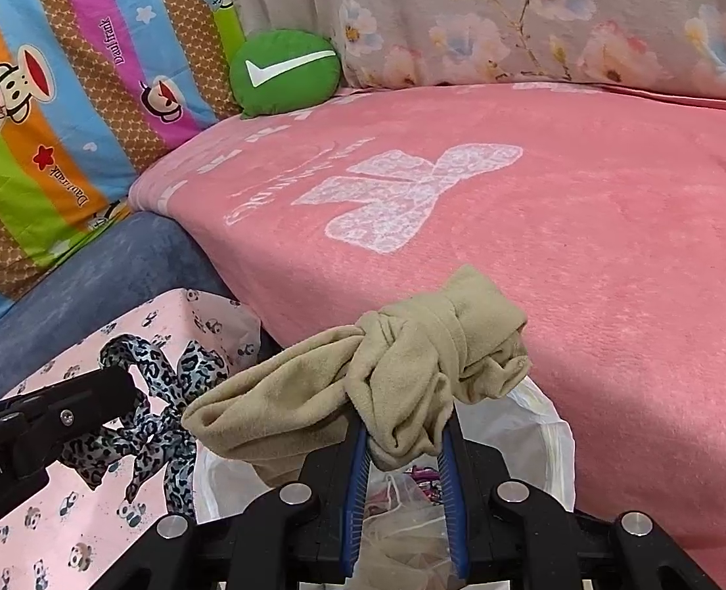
Q1. What is the distance between the camera and the green cushion at [284, 71], in cm?
A1. 109.0 centimetres

Q2. Please estimate how far point [613, 558] lies from point [129, 142]. Use cm.
A2. 125.6 centimetres

Q3. Is point [129, 142] further back in the scene than the knotted beige cloth at [403, 367]? (Y/N)
A3. Y

Q4. Compare the depth of point [518, 204] and point [613, 558]. Which is farther?
A4. point [518, 204]

Q5. camera to point [92, 180] distance pls
Use cm.
A5. 92.6 centimetres

Q6. Which of point [232, 224] and point [634, 357] is at the front, depth-wise?
A6. point [634, 357]

Q7. distance from camera to point [148, 127], in cm?
A7. 99.2 centimetres

Q8. If you stretched a string from the green cushion at [284, 71] straight to the knotted beige cloth at [403, 367], how long would it be, in cm?
A8. 123.2 centimetres

